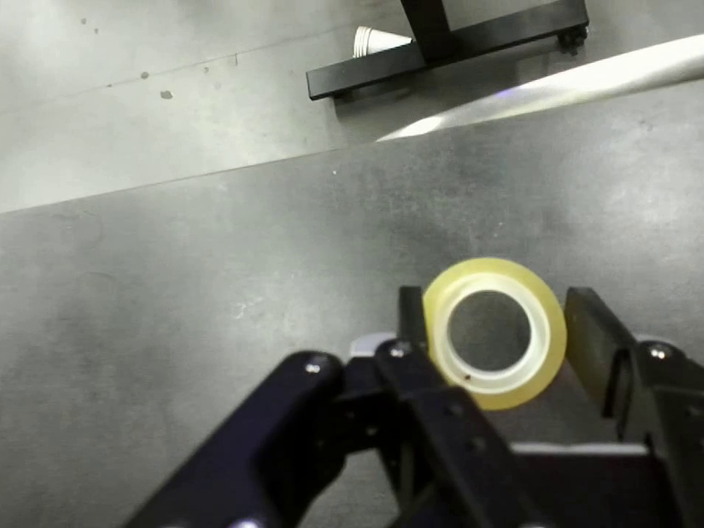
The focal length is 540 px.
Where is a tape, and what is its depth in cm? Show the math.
Location: (499, 389)
Opposite edges: (487, 258), (506, 407)
Apparent size = sqrt((506 - 487)^2 + (407 - 258)^2) = 150 px
Physical size ≈ 5.0 cm
Depth = focal length * physical size / apparent size = 540 * 5.0 / 150 = 18.0 cm
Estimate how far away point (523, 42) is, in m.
1.072
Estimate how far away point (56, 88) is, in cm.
145.4
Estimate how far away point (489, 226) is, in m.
0.243
